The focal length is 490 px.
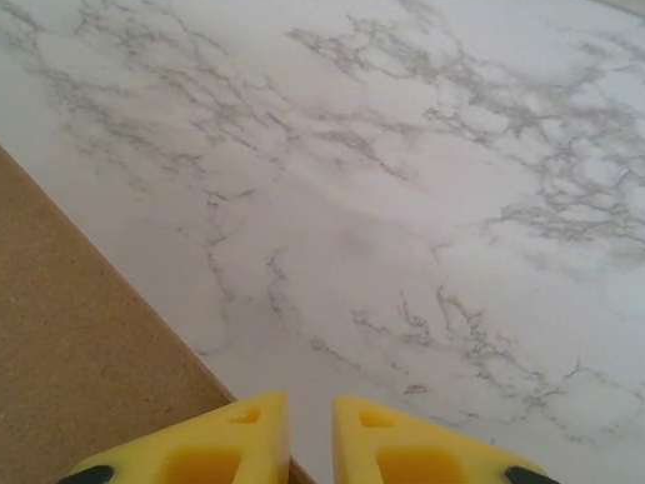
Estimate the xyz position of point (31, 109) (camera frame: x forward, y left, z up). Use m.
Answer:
(0.290, 0.177, 0.081)

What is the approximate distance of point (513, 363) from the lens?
289mm

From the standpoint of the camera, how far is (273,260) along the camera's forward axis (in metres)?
0.284

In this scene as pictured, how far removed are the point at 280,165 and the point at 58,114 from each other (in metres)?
0.139

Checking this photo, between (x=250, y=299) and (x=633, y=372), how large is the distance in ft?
0.771

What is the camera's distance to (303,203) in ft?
0.993

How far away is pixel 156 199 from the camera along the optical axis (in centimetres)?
28.4

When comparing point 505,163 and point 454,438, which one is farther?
point 505,163

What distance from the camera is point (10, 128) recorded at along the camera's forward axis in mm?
282

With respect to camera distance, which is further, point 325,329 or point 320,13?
point 320,13

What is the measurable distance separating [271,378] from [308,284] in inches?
2.20

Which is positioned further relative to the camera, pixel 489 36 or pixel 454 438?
pixel 489 36

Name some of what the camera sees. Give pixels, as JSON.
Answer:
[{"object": "box", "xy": [21, 363]}]

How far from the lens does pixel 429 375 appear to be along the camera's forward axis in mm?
276

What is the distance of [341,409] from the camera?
84mm

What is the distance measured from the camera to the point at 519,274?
315mm

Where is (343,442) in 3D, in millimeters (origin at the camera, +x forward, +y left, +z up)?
(73, -3, -30)

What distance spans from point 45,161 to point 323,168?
166mm
